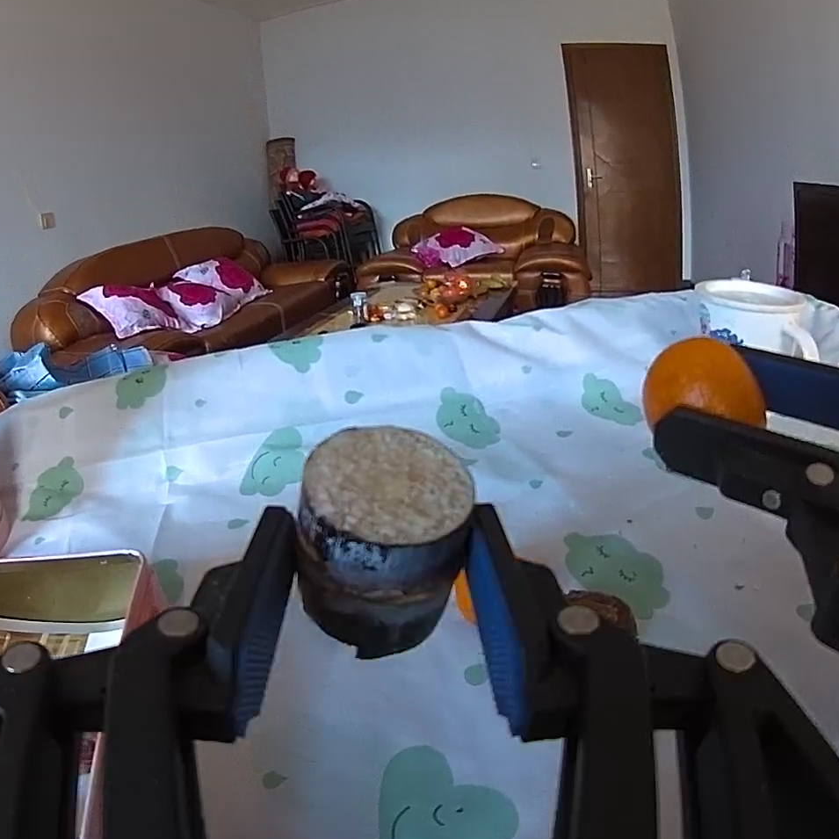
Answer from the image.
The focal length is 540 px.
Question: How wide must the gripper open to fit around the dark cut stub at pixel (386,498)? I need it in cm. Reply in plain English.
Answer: To grasp the dark cut stub at pixel (386,498), the gripper must open about 3.3cm.

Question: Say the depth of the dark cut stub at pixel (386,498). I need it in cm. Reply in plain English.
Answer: From where the picture was taken, the dark cut stub at pixel (386,498) is about 10.5cm away.

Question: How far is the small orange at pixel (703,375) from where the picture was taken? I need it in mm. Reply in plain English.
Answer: The range from the camera to the small orange at pixel (703,375) is 125mm.

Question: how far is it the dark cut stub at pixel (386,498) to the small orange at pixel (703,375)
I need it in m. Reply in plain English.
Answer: The estimated distance from the small orange at pixel (703,375) to the dark cut stub at pixel (386,498) is 0.091m.

